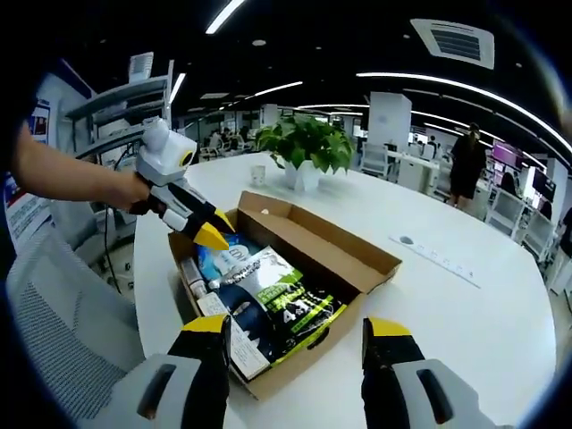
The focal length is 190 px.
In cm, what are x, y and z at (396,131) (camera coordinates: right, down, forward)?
(283.6, -271.1, 419.4)

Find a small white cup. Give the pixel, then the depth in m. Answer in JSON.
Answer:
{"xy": [258, 174], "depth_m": 0.770}

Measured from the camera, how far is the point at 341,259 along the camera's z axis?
316 millimetres

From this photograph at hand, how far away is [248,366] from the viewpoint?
0.134 m

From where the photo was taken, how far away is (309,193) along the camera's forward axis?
0.717 metres

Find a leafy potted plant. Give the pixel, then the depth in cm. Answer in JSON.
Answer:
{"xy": [306, 147], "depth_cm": 60.6}

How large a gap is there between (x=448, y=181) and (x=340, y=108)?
4423 millimetres

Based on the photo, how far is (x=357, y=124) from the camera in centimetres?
509.8

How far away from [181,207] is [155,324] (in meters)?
0.195

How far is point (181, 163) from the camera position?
0.208 metres

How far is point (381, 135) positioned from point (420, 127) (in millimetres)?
1950

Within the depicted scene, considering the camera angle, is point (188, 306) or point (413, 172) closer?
point (188, 306)

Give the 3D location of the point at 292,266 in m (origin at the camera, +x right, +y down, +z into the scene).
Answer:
(-0.002, 0.053, 0.263)

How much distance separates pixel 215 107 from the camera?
511.5 cm

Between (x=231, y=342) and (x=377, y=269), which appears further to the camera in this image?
(x=377, y=269)

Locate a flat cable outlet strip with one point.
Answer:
[438,256]

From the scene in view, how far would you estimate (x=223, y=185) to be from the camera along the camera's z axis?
0.818 metres

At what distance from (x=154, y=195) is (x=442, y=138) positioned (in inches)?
278.81

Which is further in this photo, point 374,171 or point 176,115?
point 176,115

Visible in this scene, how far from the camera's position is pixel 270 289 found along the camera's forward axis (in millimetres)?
234
